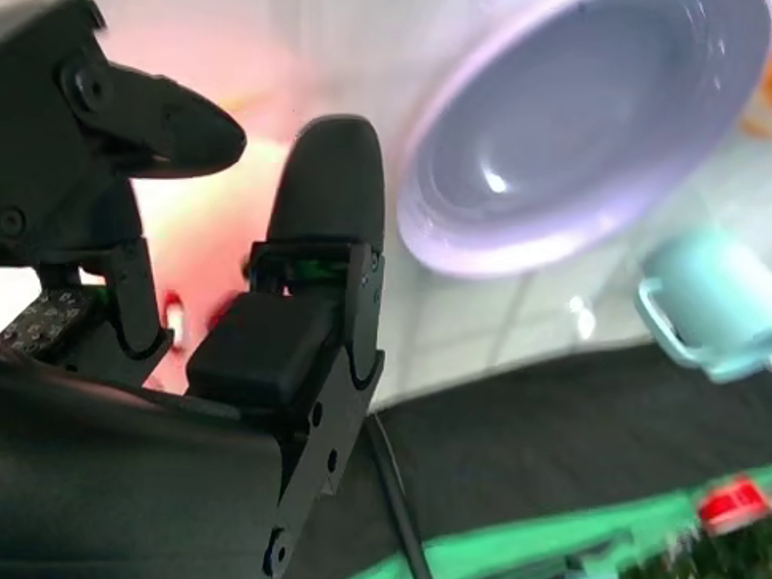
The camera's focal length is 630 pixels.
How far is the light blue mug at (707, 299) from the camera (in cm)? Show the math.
Physical size ≈ 11.2 cm
Edges: (658, 249), (770, 364)
Size in pixels = √((770 - 658)² + (364 - 249)²) = 161 px
Distance from the camera = focal length · physical size / size in pixels = 630 · 11.2 / 161 = 43.8 cm
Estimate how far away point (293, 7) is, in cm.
23.8
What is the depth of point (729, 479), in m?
0.911
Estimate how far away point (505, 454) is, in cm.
88.2
